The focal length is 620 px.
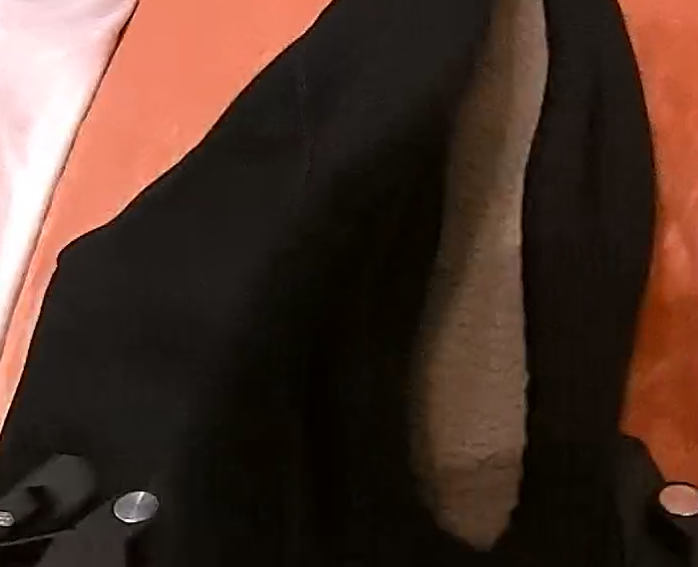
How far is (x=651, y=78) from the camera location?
0.410 ft

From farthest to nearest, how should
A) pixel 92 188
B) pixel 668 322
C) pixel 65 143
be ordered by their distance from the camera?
1. pixel 65 143
2. pixel 92 188
3. pixel 668 322

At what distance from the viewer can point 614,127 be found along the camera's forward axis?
4.83 inches

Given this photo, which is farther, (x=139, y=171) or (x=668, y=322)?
(x=139, y=171)

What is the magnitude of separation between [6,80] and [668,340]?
109.9cm

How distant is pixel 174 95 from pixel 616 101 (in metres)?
0.440

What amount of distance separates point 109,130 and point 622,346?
0.691 metres

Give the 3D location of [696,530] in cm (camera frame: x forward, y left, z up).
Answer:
(6.8, -4.6, -3.5)

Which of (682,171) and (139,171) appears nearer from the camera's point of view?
(682,171)

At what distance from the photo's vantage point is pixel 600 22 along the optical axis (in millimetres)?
132

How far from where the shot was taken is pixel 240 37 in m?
0.415

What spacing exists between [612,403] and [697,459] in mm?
20

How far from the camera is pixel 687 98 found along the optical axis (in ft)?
0.377

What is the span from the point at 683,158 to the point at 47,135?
984 millimetres

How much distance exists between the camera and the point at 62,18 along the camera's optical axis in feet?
3.422

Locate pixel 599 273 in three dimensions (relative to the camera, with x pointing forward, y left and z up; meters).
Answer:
(0.112, -0.049, 0.001)

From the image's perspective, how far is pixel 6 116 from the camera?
879 mm

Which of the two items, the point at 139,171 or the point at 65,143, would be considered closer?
the point at 139,171

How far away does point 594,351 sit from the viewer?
0.353 ft

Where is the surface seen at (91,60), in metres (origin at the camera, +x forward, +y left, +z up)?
(0.998, 0.480, 0.394)

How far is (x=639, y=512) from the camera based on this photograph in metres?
0.078

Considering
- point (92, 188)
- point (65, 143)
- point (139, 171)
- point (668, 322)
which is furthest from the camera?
point (65, 143)
